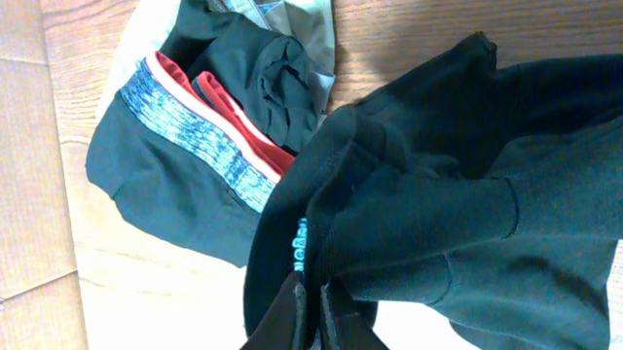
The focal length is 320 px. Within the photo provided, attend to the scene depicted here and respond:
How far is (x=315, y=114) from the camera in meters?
0.281

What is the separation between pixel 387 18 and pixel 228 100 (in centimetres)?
18.1

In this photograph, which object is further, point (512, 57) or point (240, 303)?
point (240, 303)

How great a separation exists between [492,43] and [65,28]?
629 millimetres

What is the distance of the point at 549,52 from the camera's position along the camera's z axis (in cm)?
27.1

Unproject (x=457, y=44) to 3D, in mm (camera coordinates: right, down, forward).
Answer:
(136, -125, 299)

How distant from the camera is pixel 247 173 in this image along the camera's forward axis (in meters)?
0.275

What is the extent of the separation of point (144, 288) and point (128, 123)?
380 mm

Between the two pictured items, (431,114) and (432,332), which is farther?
(432,332)

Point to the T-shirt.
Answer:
(467,194)

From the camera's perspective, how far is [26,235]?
1.754 feet

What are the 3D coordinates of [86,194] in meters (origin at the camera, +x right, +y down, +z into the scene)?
(-0.405, 0.035, 0.557)

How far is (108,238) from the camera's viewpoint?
1.803 ft

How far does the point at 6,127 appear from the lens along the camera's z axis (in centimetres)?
50.4

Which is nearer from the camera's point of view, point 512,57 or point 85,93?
point 512,57

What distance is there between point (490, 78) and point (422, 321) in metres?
0.261

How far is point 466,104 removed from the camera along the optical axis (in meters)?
0.281

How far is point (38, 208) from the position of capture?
547 millimetres
